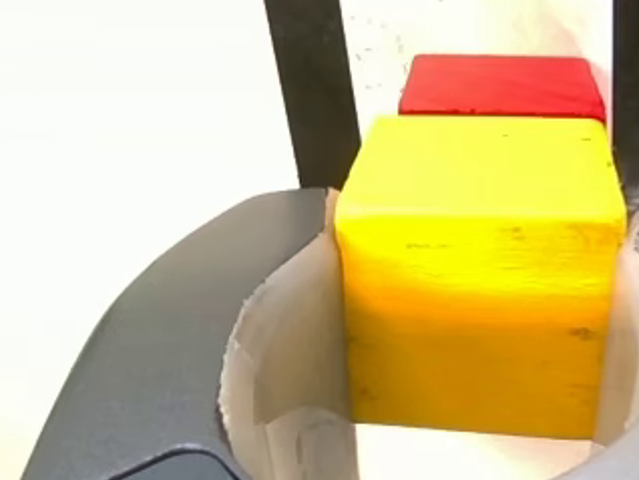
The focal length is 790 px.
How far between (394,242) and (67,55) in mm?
136

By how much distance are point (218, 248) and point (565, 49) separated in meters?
0.116

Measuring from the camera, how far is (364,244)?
0.337ft

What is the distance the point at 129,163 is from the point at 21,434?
12.0cm

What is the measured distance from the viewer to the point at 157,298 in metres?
0.093

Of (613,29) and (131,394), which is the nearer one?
(131,394)

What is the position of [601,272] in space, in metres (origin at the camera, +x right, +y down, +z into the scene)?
(0.036, 0.004, 0.097)

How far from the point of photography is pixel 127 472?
2.81 inches

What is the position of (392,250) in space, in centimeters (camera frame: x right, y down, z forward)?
(1.0, 0.1, 10.2)

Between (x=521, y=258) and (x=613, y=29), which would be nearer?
(x=521, y=258)

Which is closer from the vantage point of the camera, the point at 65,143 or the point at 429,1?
the point at 429,1

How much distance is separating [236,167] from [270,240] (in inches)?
4.49

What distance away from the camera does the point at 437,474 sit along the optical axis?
0.243 m

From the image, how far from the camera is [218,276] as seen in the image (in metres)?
0.095

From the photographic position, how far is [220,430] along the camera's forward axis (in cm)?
7.4

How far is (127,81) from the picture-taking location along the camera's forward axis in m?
0.206

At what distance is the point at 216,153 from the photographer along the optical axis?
0.211m

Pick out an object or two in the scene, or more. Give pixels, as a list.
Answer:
- red cube (503,89)
